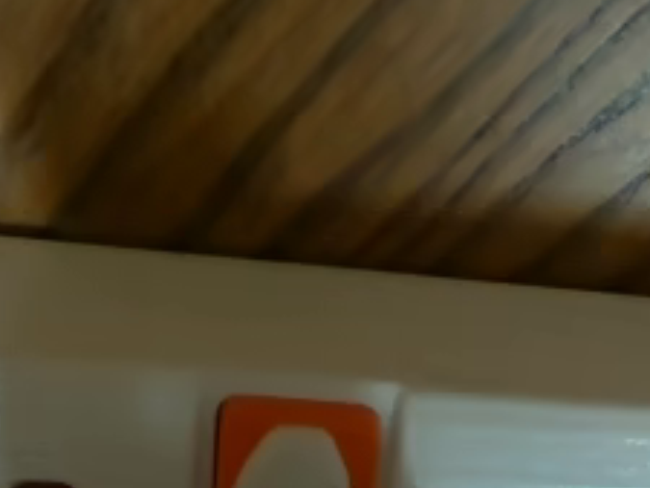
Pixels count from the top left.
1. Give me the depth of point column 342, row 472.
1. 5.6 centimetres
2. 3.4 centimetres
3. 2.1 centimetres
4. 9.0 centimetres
4.
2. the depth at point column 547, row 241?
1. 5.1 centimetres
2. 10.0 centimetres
2.
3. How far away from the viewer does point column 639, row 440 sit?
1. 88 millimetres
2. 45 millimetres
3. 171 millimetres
1.
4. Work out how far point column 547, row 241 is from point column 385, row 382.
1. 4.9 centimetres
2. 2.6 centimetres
2.
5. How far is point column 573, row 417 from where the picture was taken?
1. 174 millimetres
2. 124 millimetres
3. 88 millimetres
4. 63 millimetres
3.
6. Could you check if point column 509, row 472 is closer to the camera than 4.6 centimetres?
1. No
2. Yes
1.
